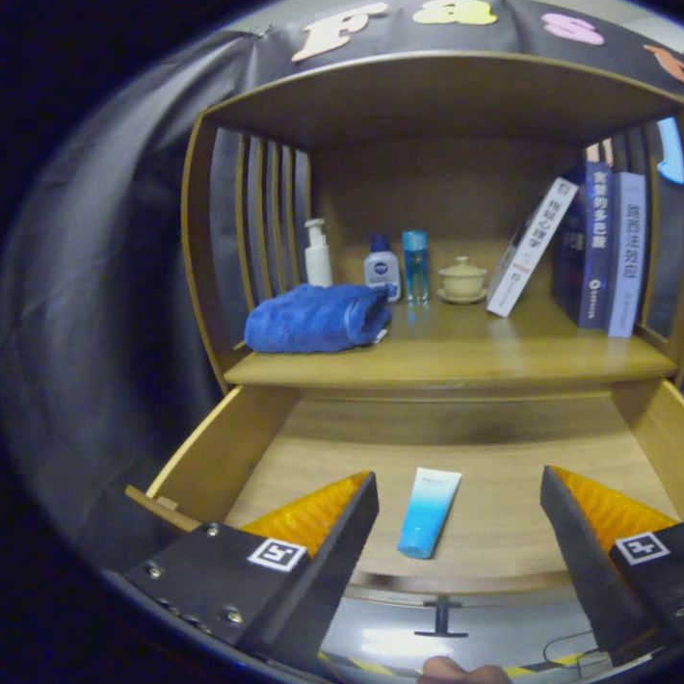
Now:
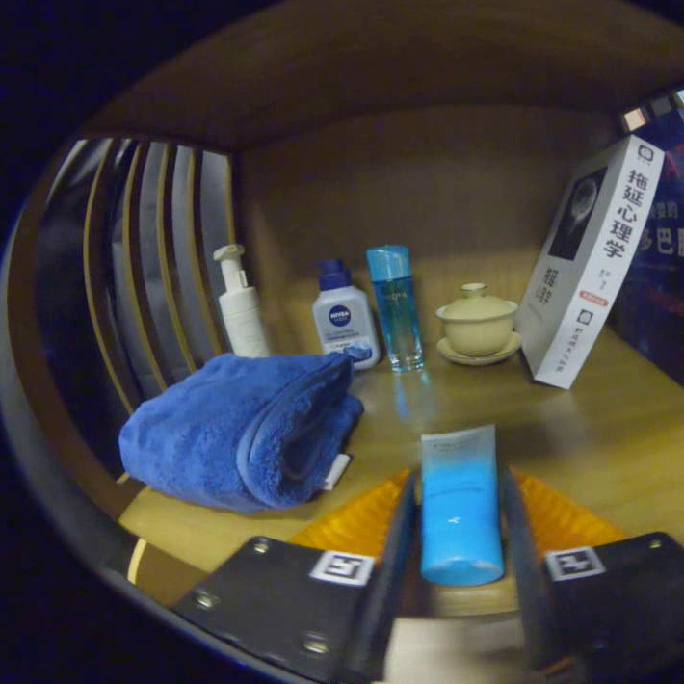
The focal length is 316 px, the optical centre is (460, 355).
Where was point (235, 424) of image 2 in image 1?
[343, 302]
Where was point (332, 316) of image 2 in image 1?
[376, 268]
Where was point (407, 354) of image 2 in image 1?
[418, 295]
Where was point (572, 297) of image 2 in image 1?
[509, 266]
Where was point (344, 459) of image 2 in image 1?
[384, 331]
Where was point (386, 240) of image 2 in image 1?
[414, 225]
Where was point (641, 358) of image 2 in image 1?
[558, 309]
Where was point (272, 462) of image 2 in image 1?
[359, 321]
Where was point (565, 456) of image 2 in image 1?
[489, 337]
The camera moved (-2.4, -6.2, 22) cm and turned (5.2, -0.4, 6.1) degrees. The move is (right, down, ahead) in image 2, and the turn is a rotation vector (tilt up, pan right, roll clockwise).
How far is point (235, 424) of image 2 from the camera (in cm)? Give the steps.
Same point in image 1: (343, 302)
Lens distortion: too large to triangulate
Depth ≈ 12.6 cm
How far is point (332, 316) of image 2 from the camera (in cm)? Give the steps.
Same point in image 1: (376, 268)
Lens distortion: too large to triangulate
Depth ≈ 30.3 cm
